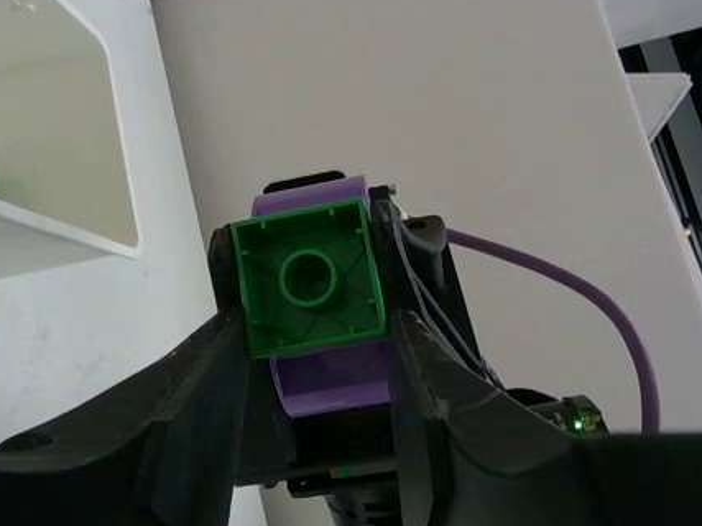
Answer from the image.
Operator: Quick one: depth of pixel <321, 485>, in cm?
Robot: 21 cm or so.
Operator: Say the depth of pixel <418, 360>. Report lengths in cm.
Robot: Somewhere near 11 cm.
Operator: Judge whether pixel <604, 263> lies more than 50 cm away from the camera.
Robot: Yes
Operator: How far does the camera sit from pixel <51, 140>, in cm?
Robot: It's roughly 37 cm from the lens.
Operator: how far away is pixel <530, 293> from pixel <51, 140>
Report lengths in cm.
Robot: Just about 55 cm.
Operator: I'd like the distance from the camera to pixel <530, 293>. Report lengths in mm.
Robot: Somewhere near 747 mm.
